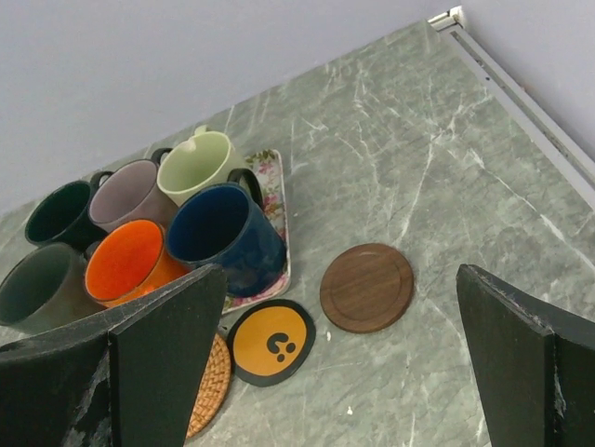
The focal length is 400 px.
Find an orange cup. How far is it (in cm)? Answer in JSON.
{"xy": [130, 267], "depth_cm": 40.5}
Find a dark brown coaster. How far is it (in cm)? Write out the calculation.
Position in the image: (369, 277)
Edge pixels: (321, 288), (413, 288)
Size in the image = 413 − 321 = 92 px
True size ≈ 8.9 cm
Depth = focal length × true size ÷ size in the image = 400 × 8.9 ÷ 92 = 38.7 cm
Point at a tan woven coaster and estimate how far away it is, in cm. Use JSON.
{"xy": [216, 381], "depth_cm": 36.6}
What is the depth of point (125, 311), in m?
0.097
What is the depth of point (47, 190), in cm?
66.4
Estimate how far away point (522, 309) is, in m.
0.096
